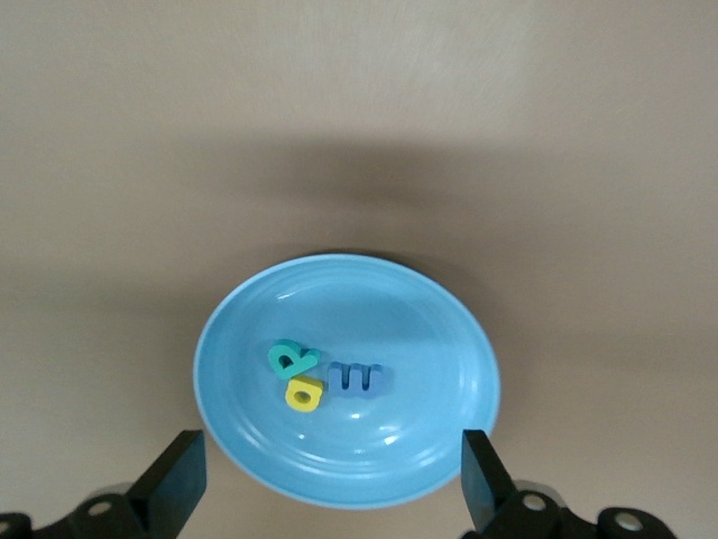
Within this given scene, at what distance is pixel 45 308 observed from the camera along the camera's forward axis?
0.983 ft

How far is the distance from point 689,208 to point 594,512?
24.5cm

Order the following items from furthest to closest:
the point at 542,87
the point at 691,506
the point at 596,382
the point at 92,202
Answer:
the point at 691,506
the point at 596,382
the point at 92,202
the point at 542,87

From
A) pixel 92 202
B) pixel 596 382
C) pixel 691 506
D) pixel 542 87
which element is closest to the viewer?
pixel 542 87

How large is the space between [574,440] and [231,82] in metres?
0.332

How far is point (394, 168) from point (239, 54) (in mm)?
105

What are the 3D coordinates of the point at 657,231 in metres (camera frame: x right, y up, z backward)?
(0.176, 0.025, -0.257)

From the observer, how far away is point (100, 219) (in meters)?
0.273

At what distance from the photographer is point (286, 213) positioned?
0.265 m

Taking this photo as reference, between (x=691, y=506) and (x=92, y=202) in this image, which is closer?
(x=92, y=202)

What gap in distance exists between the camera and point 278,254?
0.904 ft

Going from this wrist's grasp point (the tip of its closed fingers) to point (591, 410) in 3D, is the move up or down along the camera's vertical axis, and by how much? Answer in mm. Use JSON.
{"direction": "down", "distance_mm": 34}

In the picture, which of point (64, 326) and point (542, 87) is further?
point (64, 326)

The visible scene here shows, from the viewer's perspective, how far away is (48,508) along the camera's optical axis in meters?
0.374

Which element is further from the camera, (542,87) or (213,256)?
(213,256)

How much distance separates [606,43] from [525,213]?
0.312 feet

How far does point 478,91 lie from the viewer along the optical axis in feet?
0.769

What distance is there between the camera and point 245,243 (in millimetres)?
274

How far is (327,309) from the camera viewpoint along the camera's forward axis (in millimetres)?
281

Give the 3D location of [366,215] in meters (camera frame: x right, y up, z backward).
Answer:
(0.002, 0.036, -0.263)

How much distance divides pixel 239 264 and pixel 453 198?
5.52 inches

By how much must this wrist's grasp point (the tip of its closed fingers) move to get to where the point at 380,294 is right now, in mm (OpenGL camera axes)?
(22, 50, -110)

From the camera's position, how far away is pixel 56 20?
23.3 centimetres

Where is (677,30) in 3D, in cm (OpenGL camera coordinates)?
(15.9, 12.3, -21.9)

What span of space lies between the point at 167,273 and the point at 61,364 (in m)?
0.119

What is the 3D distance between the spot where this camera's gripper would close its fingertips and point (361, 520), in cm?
24.0

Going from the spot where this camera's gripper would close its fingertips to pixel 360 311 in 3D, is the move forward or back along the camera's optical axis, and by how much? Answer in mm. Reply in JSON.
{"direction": "forward", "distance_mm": 116}
